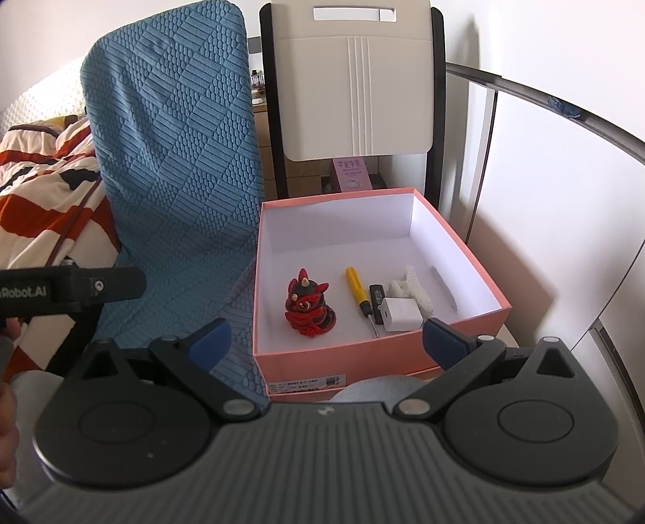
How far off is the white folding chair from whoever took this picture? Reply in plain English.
Estimated at 42.7 cm.
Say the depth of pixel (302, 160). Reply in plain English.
Roughly 50.5 cm.
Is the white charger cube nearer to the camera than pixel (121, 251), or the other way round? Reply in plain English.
The white charger cube, I think.
